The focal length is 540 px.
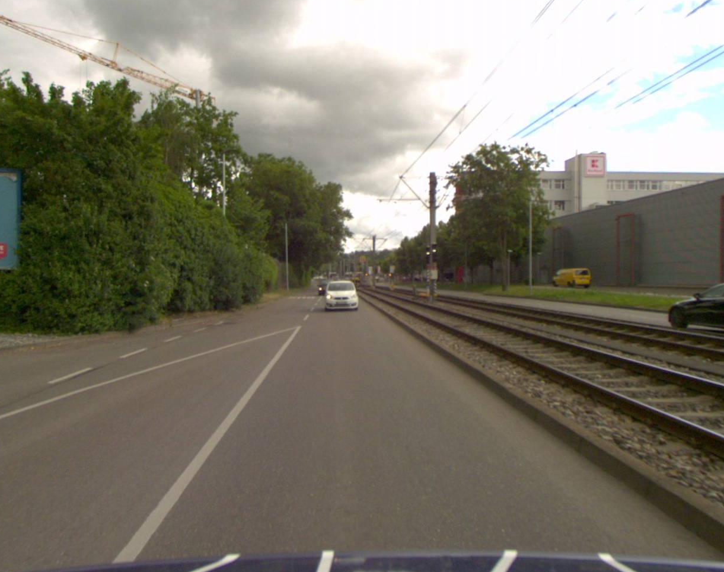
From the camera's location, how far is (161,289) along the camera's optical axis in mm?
16672

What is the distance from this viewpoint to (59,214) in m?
14.1

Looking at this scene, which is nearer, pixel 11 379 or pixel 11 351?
pixel 11 379

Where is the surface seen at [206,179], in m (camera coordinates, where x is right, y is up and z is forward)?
(-9.86, 6.60, 32.96)

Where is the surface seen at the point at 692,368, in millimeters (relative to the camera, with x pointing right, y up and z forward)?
(5103, -1286, 8784)

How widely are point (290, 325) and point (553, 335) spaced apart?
9706 millimetres

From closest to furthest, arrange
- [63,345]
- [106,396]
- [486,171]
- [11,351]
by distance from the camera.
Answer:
[106,396] < [11,351] < [63,345] < [486,171]

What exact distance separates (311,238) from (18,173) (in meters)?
51.9

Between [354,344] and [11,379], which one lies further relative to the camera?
[354,344]

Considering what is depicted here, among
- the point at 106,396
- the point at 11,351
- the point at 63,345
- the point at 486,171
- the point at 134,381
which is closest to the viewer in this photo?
the point at 106,396

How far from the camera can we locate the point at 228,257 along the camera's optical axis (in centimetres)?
2355

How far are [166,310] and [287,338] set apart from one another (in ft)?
24.7

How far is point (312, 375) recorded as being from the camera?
30.8 ft

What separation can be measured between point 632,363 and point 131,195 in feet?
45.5

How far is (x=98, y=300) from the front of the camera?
1457 cm

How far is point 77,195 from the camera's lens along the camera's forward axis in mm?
14517

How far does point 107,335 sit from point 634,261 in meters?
55.0

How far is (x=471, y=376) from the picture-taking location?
27.2ft

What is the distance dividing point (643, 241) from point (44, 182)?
56174 mm

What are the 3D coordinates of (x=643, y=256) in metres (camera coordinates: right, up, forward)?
(28.26, 2.96, 56.85)

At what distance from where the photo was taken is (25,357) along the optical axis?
1165 cm

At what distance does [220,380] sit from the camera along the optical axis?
911 cm

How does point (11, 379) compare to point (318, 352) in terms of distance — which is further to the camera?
point (318, 352)
